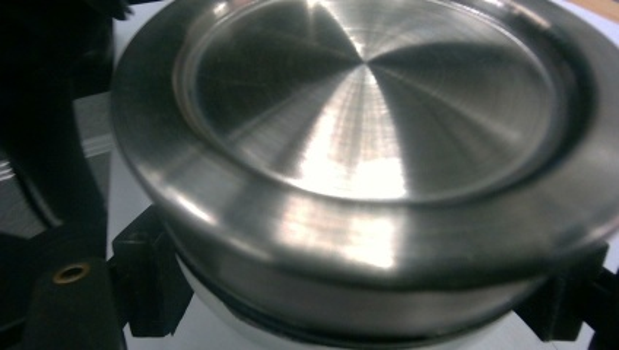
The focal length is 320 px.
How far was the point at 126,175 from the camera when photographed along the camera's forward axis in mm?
224

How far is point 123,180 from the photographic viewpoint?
0.729 feet

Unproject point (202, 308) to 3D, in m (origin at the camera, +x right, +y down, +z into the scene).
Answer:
(-0.056, 0.070, 0.165)

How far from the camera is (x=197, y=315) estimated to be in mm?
164

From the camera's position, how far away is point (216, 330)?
15.9 centimetres

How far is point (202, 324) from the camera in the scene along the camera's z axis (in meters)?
0.161

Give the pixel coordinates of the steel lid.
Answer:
[365,123]

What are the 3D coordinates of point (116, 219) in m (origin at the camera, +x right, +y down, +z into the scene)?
(-0.124, 0.029, 0.202)

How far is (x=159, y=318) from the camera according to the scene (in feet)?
0.244

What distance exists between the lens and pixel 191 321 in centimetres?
16.2

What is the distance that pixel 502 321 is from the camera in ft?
0.510
